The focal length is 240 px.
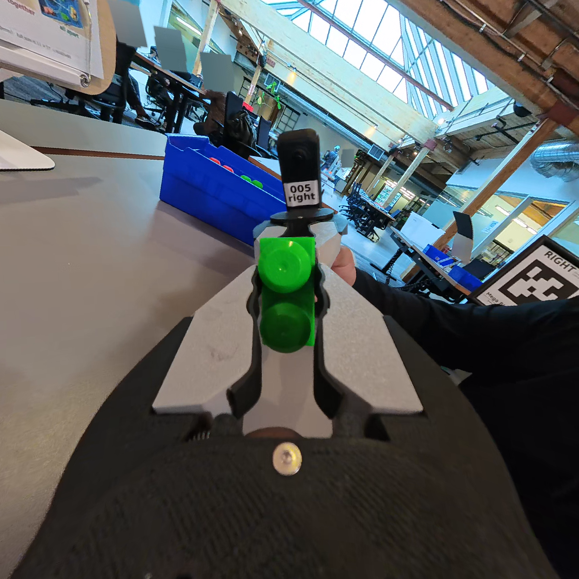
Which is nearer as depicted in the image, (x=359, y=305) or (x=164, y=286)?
(x=359, y=305)

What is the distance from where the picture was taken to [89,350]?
17.6cm

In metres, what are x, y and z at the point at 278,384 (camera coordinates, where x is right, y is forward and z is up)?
(-0.011, 0.239, -0.093)

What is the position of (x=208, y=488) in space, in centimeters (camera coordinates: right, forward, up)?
(-1.5, 4.6, -3.7)

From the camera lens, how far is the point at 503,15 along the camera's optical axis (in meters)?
2.845

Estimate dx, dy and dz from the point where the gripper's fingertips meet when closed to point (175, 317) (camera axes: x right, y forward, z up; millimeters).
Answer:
(-111, 85, -42)

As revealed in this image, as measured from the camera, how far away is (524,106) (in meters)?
3.344

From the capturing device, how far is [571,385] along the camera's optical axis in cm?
28.8

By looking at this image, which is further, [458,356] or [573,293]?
[573,293]

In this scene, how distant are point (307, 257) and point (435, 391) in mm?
75

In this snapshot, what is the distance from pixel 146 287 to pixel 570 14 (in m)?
4.864

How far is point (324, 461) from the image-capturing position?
4.9 cm

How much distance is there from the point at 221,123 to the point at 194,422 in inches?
145.01

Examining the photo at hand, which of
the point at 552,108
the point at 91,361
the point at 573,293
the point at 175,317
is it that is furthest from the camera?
the point at 552,108

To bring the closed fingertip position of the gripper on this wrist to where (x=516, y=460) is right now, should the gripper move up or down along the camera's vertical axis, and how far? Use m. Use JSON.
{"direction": "down", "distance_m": 0.219}

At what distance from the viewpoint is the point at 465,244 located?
2256 millimetres

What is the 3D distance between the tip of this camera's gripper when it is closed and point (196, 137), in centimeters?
46.2

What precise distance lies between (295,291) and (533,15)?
459.7cm

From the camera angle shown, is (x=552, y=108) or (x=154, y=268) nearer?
(x=154, y=268)

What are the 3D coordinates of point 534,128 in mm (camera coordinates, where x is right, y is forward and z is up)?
(3395, 3366, 2229)

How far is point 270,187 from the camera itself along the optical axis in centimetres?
57.9

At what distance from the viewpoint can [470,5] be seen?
287.4 cm

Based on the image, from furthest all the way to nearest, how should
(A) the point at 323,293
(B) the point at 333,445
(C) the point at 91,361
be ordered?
(C) the point at 91,361 → (A) the point at 323,293 → (B) the point at 333,445

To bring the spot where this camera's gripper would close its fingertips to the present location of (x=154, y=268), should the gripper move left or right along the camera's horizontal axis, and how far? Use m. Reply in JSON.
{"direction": "left", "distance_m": 0.153}

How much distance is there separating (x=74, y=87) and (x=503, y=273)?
1.203 meters

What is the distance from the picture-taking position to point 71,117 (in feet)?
1.658

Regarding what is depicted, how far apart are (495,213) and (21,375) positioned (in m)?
6.695
